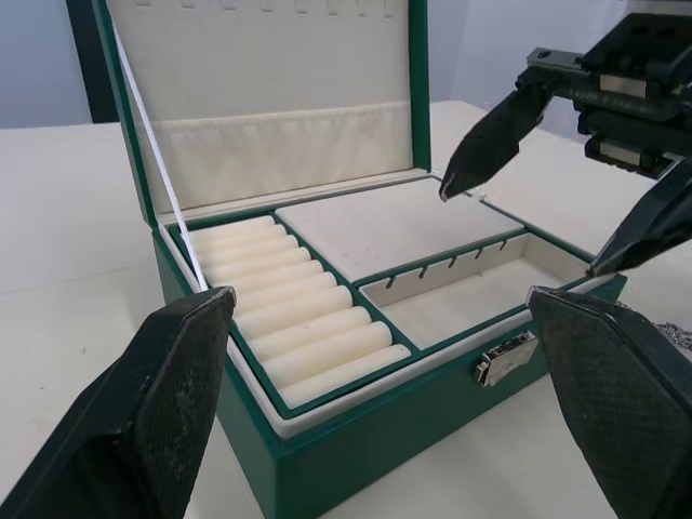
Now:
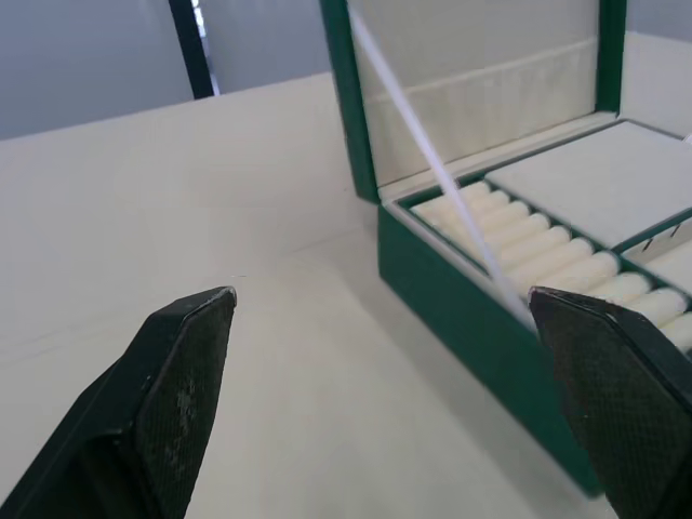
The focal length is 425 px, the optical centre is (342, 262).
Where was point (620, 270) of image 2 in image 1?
[352, 303]
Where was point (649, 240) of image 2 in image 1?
[391, 278]
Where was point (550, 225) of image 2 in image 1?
[311, 257]
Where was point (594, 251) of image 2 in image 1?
[337, 283]
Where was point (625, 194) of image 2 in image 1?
[393, 236]
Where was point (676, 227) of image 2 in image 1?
[423, 269]
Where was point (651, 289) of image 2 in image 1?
[371, 321]
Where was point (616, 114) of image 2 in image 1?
[428, 171]
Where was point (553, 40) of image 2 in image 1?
[363, 98]
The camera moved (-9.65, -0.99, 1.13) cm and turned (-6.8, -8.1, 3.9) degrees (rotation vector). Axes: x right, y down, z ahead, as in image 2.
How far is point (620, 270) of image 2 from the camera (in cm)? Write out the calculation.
In image 1: (352, 303)
Lens distortion: small
Corrected for the turn = (352, 303) rotated by (6.8, 8.1, -3.9) degrees = (414, 250)
Parallax in x = 414 - 620 = -206 px
Pixels from centre = 414 - 342 = 72 px
Depth = (focal length * move right - pixels from centre * move ahead) / parallax = (425 * (-9.65) - 72 * 1.13) / (-206) = (-4101.25 - 81.36) / (-206) = -4182.61 / (-206) = 20.3 cm
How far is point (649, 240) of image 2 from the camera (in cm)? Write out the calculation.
In image 1: (391, 278)
Lens distortion: too large to triangulate
Depth ≈ 21.0 cm
